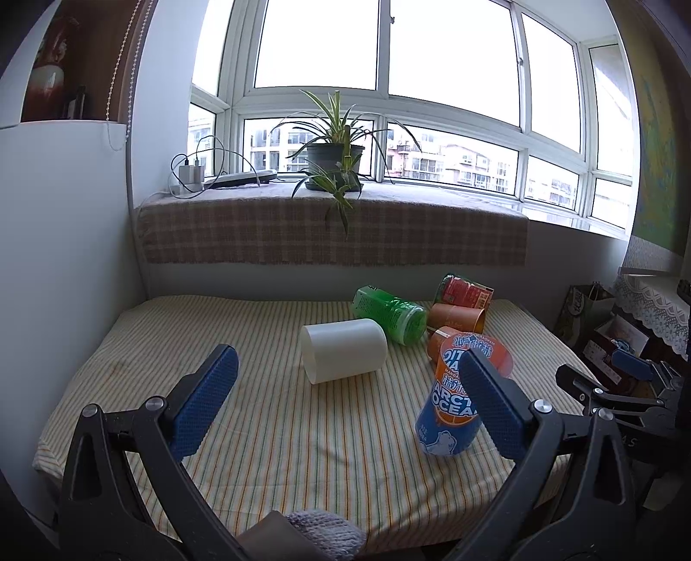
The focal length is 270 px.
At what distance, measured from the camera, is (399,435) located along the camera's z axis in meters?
0.24

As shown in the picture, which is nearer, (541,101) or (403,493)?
(403,493)

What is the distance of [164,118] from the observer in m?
0.49

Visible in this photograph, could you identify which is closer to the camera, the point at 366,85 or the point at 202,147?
the point at 202,147

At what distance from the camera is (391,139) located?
1198 millimetres

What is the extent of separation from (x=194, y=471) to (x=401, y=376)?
281mm

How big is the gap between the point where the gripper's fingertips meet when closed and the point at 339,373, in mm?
187

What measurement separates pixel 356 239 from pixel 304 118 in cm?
90.0

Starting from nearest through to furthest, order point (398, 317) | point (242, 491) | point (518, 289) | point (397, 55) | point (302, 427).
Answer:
point (242, 491) < point (302, 427) < point (398, 317) < point (518, 289) < point (397, 55)

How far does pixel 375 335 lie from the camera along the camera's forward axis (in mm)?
317

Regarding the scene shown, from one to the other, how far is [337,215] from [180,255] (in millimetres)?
348

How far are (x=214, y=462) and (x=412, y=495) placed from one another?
19.2 centimetres

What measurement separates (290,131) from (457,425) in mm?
1305

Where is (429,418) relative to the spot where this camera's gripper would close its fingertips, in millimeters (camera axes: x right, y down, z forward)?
(74, 93, 70)

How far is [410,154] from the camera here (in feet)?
4.08

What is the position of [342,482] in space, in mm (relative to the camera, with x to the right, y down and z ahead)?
(-3, 193, 191)

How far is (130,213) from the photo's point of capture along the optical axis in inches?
17.51

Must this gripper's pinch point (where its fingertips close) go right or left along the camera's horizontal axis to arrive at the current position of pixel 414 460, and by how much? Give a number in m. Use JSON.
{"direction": "right", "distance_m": 0.070}

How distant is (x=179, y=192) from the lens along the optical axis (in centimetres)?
58.2

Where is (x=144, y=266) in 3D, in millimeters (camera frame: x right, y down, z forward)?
(-472, -17, 495)

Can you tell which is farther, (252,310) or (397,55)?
(397,55)

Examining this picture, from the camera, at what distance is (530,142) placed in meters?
1.22

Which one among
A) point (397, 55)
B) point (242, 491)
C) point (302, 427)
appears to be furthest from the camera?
point (397, 55)

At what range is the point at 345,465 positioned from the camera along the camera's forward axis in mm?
209

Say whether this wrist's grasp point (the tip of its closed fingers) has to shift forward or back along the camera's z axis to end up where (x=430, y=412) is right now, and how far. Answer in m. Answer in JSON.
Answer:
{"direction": "forward", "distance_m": 0.069}

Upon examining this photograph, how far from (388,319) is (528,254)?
1.574 feet

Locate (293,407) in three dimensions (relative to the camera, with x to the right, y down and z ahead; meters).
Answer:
(-0.060, 0.154, 0.276)
